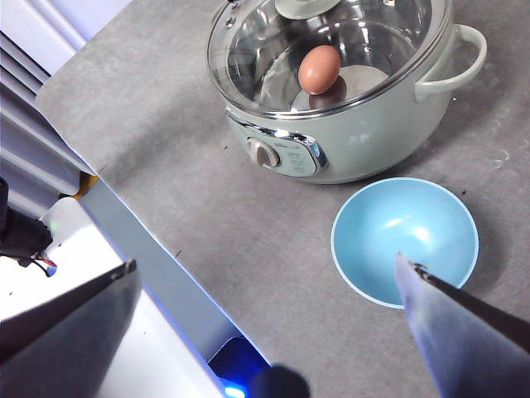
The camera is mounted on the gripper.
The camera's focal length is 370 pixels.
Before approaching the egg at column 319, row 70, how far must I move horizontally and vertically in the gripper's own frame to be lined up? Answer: Right 5.2 cm and up 5.5 cm.
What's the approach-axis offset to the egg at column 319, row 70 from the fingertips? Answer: 31.2 cm.
